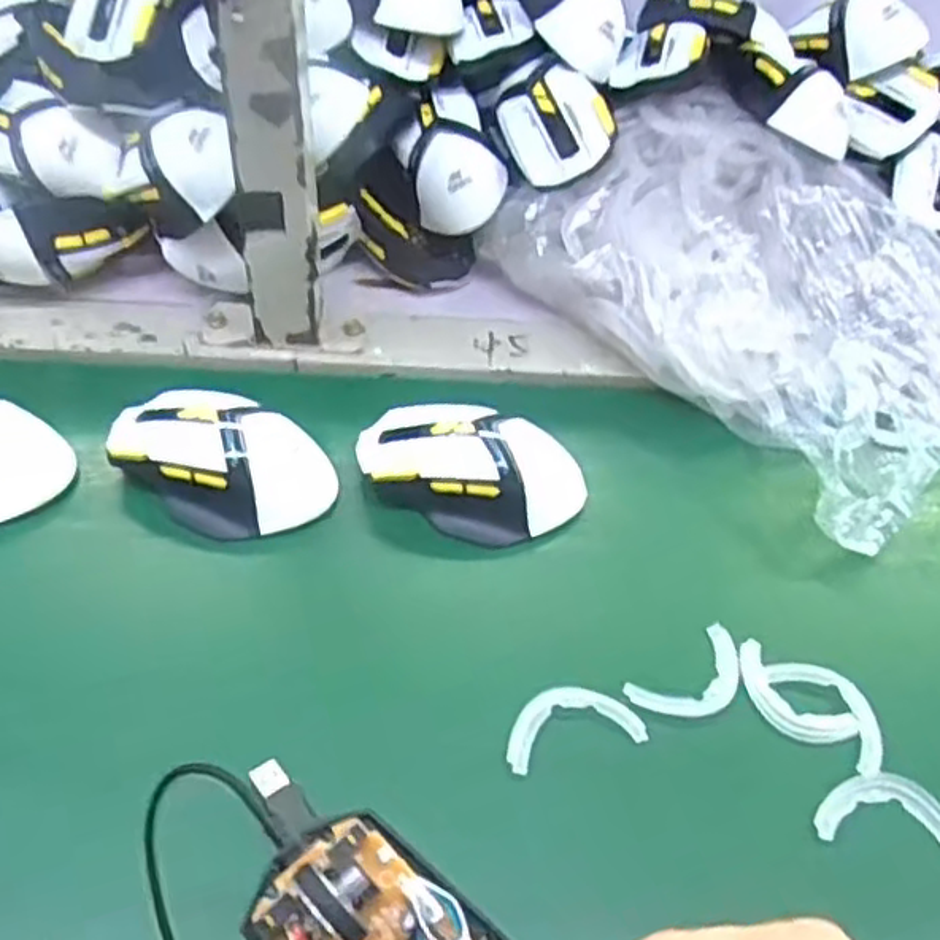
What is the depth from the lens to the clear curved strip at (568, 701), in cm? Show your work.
Edges: (506, 761), (644, 722)
Actual span across the view ≈ 6.5 cm
Span in pixels = sqrt((644 - 506)^2 + (761 - 722)^2) = 143 px
Focal length ≈ 930 px
Depth = focal length * actual span / span in pixels = 930 * 6.5 / 143 = 42.3 cm
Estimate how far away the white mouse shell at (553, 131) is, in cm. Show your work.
Edges: (515, 71), (591, 172)
Actual span across the view ≈ 8.0 cm
Span in pixels = sqrt((591 - 515)^2 + (172 - 71)^2) = 126 px
Depth = focal length * actual span / span in pixels = 930 * 8.0 / 126 = 59.0 cm
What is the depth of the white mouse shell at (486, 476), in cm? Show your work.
Edges: (359, 433), (584, 508)
Actual span across the view ≈ 12.6 cm
Span in pixels = sqrt((584 - 359)^2 + (508 - 433)^2) = 237 px
Depth = focal length * actual span / span in pixels = 930 * 12.6 / 237 = 49.4 cm
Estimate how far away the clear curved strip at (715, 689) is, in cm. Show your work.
Edges: (630, 703), (730, 635)
Actual span across the view ≈ 5.8 cm
Span in pixels = sqrt((730 - 630)^2 + (703 - 635)^2) = 121 px
Depth = focal length * actual span / span in pixels = 930 * 5.8 / 121 = 44.6 cm
